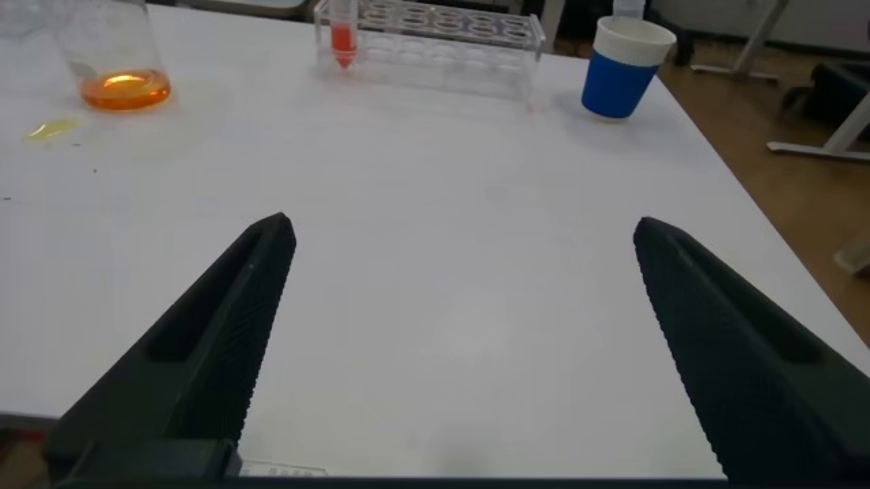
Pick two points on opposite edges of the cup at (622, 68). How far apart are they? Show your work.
Real size ≈ 6.5 cm
Edge pixels: (589, 61), (653, 75)
Apparent size = sqrt((653 - 589)^2 + (75 - 61)^2) = 66 px
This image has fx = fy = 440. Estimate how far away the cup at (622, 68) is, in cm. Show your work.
Depth = focal length * real size / apparent size = 440 * 6.5 / 66 = 43.3 cm
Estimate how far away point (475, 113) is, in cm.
47.7
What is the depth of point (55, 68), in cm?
45.6
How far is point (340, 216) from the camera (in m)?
0.34
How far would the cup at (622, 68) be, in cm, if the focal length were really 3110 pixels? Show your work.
Depth = focal length * real size / apparent size = 3110 * 6.5 / 66 = 306.3 cm
